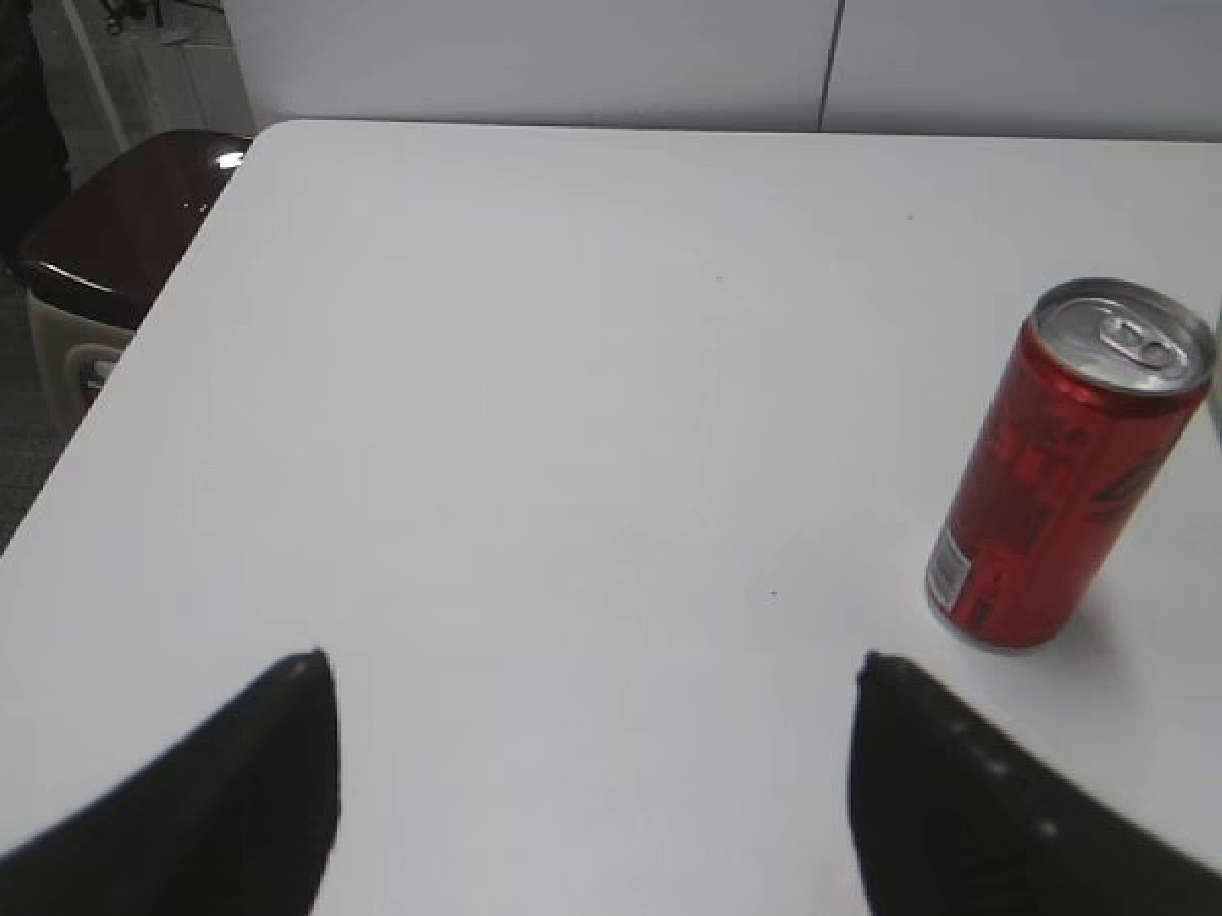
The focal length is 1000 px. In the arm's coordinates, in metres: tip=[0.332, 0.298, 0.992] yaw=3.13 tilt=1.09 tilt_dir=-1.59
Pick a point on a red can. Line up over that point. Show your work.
Red can: pixel (1059, 470)
Going straight down, the gripper lands: below the picture
Offset right in the picture ≈ 0.159 m
Offset up in the picture ≈ 0.164 m
Picture right, in the arm's axes = (cos(yaw), sin(yaw)) = (cos(3.13), sin(3.13)) = (-1.000, 0.012)
Picture up, in the arm's axes = (-sin(yaw), cos(yaw)) = (-0.012, -1.000)
Move = offset right × picture right + offset up × picture up = 0.159 × (-1.000, 0.012) + 0.164 × (-0.012, -1.000) = (-0.161, -0.162) m
Target = tip + move = (0.332, 0.298) + (-0.161, -0.162) = (0.171, 0.136) m
Distance to move = √((-0.161)² + (-0.162)²) = 0.228 m
Already lined up (within 0.02 m)? 0.228 ≥ 0.02, so no
